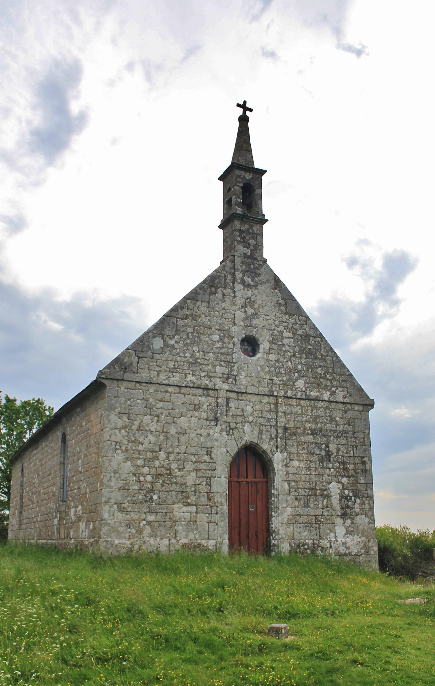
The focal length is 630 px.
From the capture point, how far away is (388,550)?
18.0m

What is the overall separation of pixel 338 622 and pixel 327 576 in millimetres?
4104

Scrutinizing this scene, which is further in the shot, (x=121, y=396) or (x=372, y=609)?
(x=121, y=396)

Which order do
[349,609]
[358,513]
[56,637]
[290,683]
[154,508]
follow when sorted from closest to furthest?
[290,683] < [56,637] < [349,609] < [154,508] < [358,513]

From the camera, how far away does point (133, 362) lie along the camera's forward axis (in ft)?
48.2

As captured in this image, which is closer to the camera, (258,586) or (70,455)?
(258,586)

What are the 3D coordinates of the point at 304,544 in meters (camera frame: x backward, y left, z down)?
(-15.65, -2.18, 5.06)

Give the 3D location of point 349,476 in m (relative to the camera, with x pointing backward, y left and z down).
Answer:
(-16.81, -3.54, 3.59)

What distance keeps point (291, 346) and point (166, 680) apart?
1077 centimetres

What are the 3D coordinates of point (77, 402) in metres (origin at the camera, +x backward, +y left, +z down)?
(-16.36, 3.67, 1.56)

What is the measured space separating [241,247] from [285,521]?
7411 millimetres

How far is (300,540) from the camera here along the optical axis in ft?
51.3

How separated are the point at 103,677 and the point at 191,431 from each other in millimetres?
7720

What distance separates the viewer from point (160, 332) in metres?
15.3

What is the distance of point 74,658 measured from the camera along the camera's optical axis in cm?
809

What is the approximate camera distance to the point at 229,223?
17.8m

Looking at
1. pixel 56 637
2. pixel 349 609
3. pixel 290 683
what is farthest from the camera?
pixel 349 609

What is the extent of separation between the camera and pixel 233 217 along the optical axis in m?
17.5

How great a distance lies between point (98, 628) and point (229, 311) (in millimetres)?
9166

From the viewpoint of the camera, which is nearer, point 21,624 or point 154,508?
point 21,624

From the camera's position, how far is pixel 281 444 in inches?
632

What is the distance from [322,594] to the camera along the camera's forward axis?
1179 cm

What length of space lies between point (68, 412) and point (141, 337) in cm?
405
